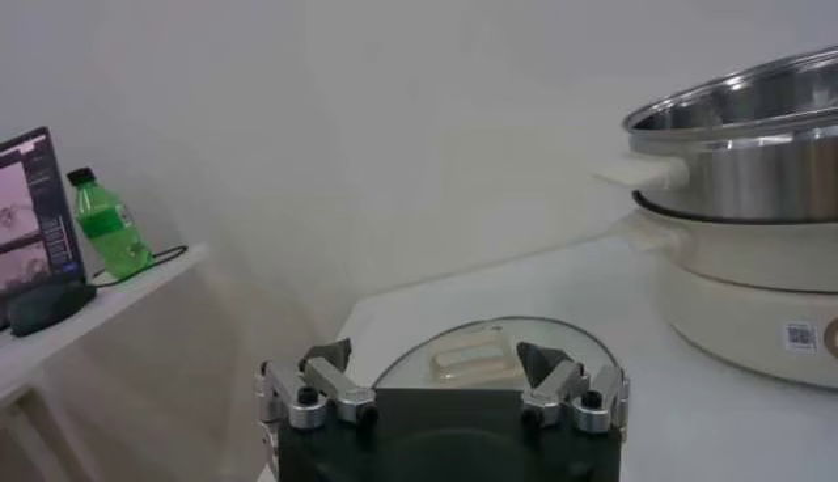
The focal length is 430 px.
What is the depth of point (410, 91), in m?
0.684
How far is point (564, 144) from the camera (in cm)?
68.0
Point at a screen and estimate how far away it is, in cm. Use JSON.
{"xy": [26, 210], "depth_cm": 69.9}
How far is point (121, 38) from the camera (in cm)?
72.1
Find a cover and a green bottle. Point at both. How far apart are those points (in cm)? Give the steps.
Cover: at (496, 351), depth: about 43.6 cm
Green bottle: at (106, 223), depth: about 61.8 cm
Gap in the image plane: about 55.1 cm
Depth gap = 61.8 - 43.6 = 18.2 cm
Straight-line distance = sqrt(gap in the image plane^2 + depth gap^2) = sqrt(55.1^2 + 18.2^2) = 58.0 cm
